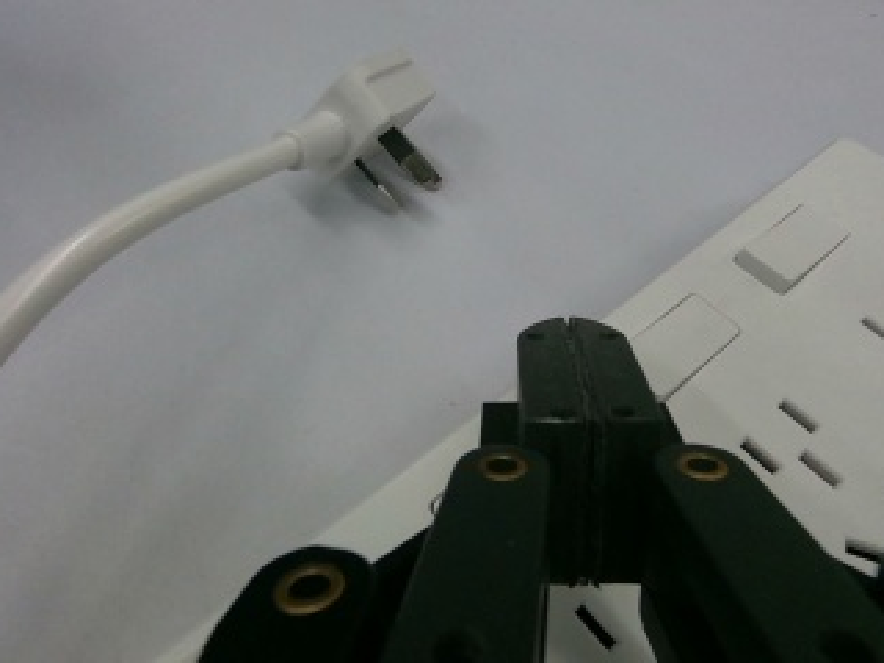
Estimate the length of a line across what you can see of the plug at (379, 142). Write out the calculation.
Actual size: about 3.4 cm
Edge pixels: (329, 88), (417, 184)
Size in pixels = sqrt((417 - 329)^2 + (184 - 88)^2) = 130 px
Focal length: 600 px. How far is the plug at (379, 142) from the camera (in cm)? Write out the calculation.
Depth = focal length * actual size / size in pixels = 600 * 3.4 / 130 = 15.7 cm
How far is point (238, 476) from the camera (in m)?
0.134
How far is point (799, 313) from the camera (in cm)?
13.1
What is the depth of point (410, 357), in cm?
15.3
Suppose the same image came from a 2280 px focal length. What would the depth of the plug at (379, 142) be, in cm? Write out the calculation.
Depth = focal length * actual size / size in pixels = 2280 * 3.4 / 130 = 59.6 cm
